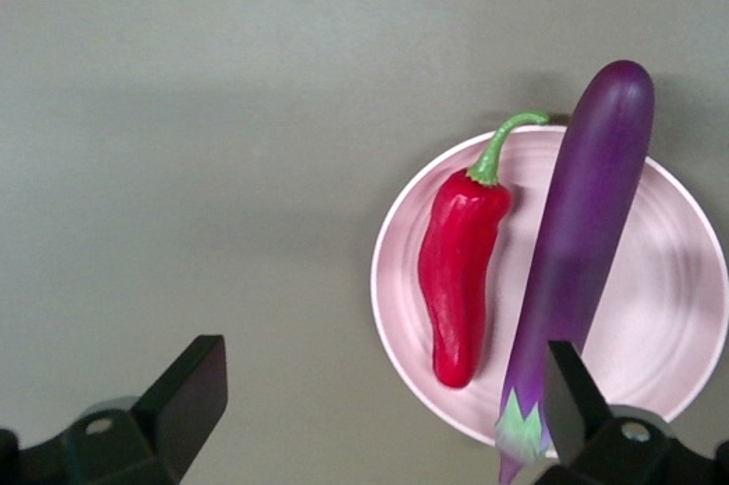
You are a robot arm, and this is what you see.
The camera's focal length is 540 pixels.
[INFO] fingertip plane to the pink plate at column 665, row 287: 14.6 centimeters.
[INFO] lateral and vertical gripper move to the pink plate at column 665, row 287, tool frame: Right 15.2 centimeters, down 2.0 centimeters.
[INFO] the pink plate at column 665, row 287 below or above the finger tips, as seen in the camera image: Above.
